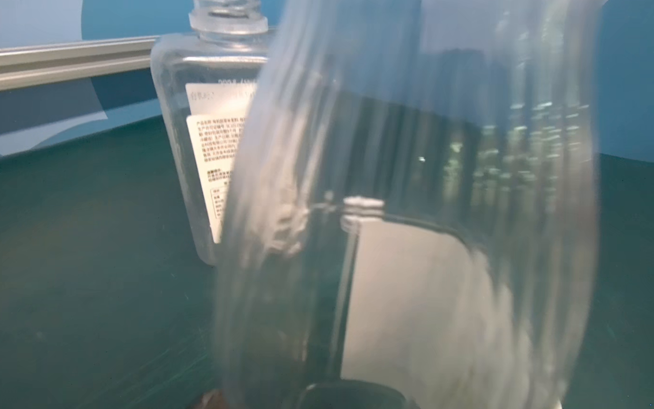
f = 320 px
From the viewpoint of this shot, is pixel column 125, row 16 under 200 millimeters away?

no

Pixel column 108, row 0 and pixel column 52, row 178: which one is nearer to the camera? Answer in a sentence.

For pixel column 108, row 0 versus pixel column 52, row 178, closer to the camera is pixel column 52, row 178.

Quick one: pixel column 632, row 6 or pixel column 160, row 75, which is farther out from the camera? Answer in a sentence.

Measured from the camera, the farther of pixel column 160, row 75 and pixel column 632, row 6 is pixel column 632, row 6.

